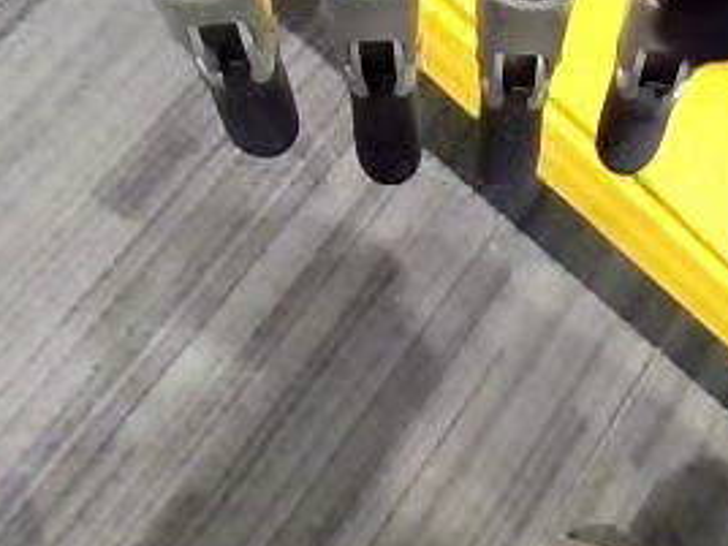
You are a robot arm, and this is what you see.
1. From the camera, how far is the point at (346, 484)?
A) 348 mm B) 603 mm
B) 603 mm
2. Depth ordering question: the point at (66, 237) in front of the point at (637, 229) relative to the camera?
A) No B) Yes
A) No
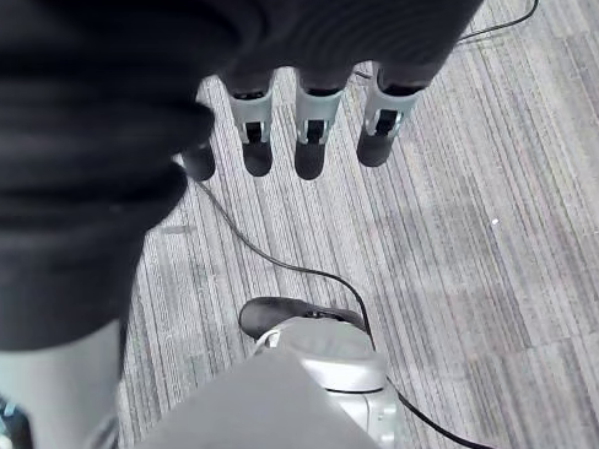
3. From the camera, how far is the point at (436, 307)?
A) 655 mm B) 442 mm C) 299 mm D) 969 mm
A) 655 mm
4. Depth ordering question: the point at (421, 288) in front of the point at (274, 391) relative to the camera?
A) No B) Yes
A) No
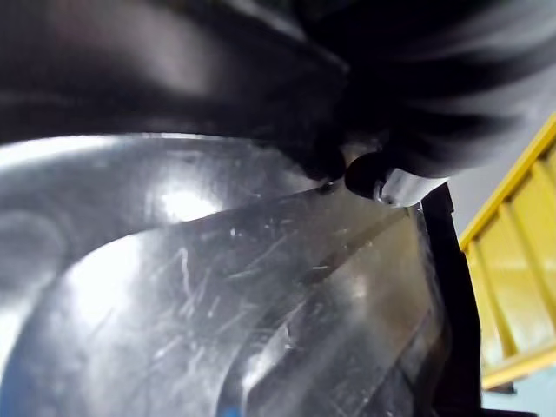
5. From the camera, how far is the point at (253, 198)?
A) 84 mm B) 150 mm C) 271 mm D) 46 mm
A) 84 mm
6. Depth ordering question: the point at (56, 74) in front of the point at (215, 262) relative to the camera?
A) No B) Yes
B) Yes
